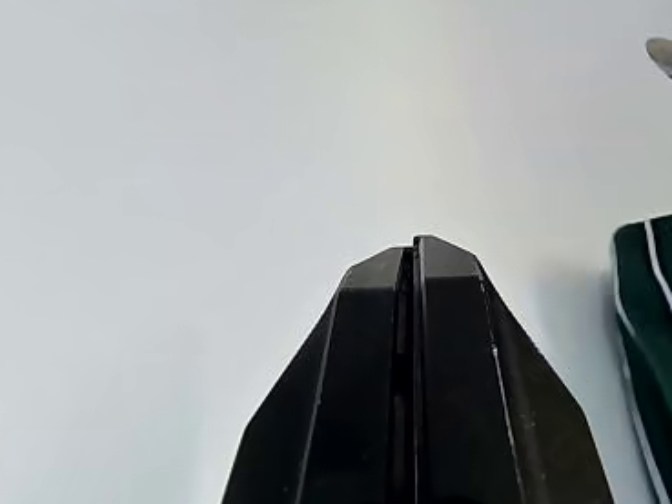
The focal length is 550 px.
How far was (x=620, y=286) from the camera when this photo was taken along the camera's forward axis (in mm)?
185

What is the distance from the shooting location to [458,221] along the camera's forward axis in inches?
8.23

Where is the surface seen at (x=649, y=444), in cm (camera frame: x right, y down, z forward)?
(9.4, 5.8, 16.3)

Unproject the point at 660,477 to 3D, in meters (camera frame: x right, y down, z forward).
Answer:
(0.094, 0.066, 0.158)

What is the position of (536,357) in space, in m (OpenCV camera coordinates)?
(0.024, 0.013, 0.065)

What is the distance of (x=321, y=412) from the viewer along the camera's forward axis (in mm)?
61

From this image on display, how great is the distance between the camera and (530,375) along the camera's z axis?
0.207ft

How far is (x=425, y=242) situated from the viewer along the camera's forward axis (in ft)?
0.27

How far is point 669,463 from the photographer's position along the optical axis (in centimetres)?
15.8

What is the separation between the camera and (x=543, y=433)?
5.8cm

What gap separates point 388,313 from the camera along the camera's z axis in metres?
0.07

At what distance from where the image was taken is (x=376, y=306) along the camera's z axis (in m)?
0.07
